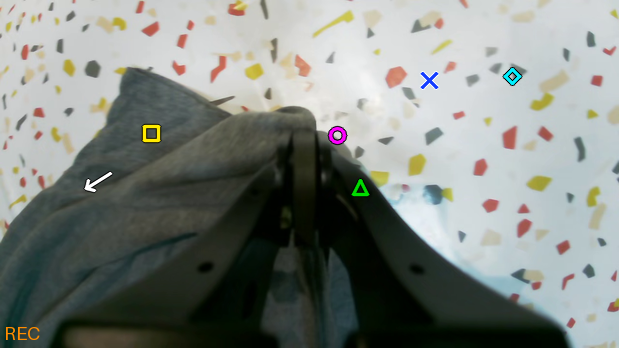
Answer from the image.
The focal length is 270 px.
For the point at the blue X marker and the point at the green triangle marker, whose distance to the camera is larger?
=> point at the blue X marker
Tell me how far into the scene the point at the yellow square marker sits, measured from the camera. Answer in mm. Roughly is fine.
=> 176
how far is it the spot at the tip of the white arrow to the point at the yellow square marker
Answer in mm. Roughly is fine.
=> 57
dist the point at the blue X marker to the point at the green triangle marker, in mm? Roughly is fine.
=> 123
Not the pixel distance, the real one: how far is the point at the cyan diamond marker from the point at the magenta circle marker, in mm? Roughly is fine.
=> 114
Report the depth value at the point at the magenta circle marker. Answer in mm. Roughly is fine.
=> 181
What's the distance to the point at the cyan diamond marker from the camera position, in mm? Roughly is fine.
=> 163
